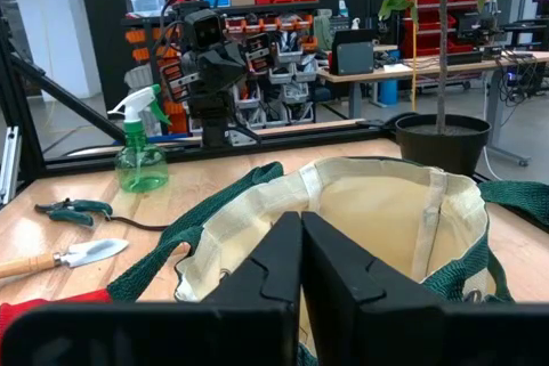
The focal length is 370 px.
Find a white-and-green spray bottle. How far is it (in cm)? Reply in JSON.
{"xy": [140, 164], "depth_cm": 60.7}
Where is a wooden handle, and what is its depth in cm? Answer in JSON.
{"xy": [26, 265], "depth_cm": 41.4}
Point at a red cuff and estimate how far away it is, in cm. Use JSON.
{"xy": [6, 310], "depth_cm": 27.1}
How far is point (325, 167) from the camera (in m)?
0.269
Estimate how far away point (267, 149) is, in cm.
76.5
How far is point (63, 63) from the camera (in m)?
4.721
